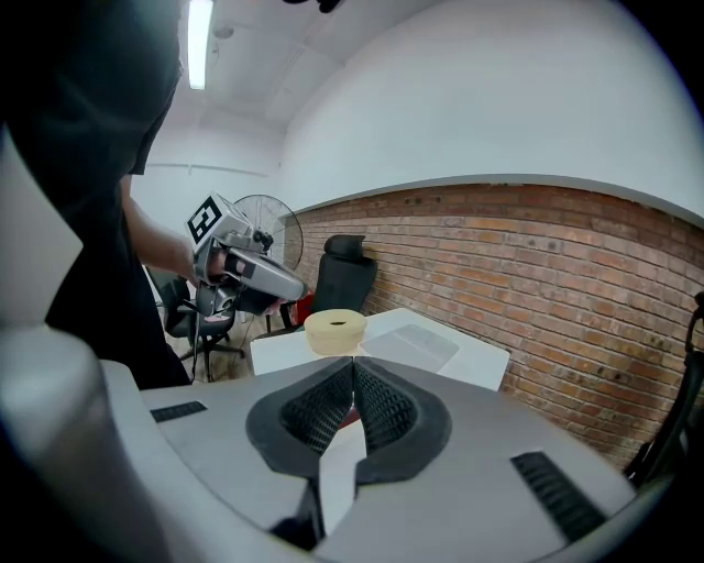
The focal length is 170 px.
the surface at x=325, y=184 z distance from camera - 1.38 metres.
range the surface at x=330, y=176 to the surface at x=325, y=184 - 0.10 metres.
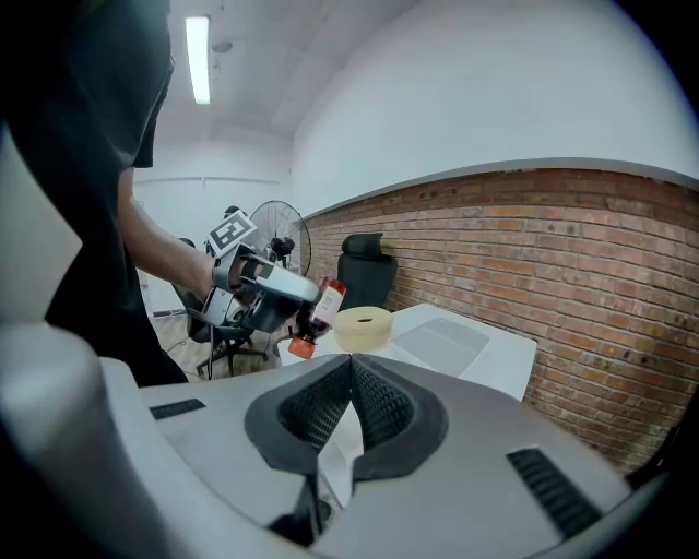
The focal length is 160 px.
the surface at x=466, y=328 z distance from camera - 0.46 metres.
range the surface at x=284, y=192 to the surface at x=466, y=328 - 3.21 metres.
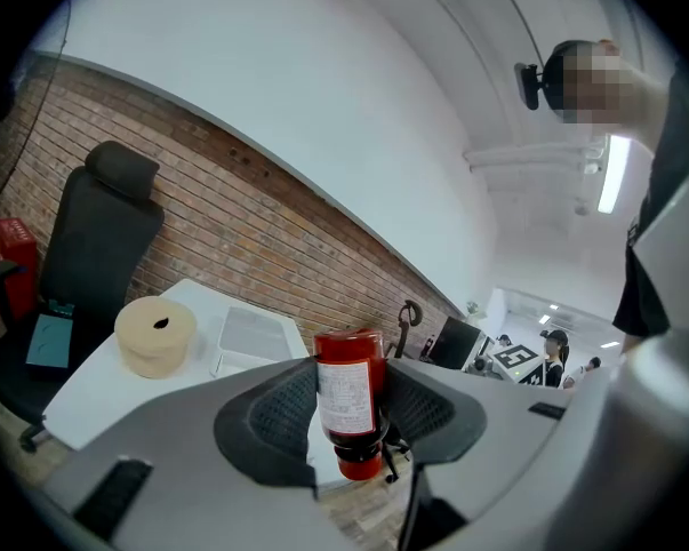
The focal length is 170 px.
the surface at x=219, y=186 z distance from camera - 0.67 metres.
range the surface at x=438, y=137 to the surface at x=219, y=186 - 1.66 metres.
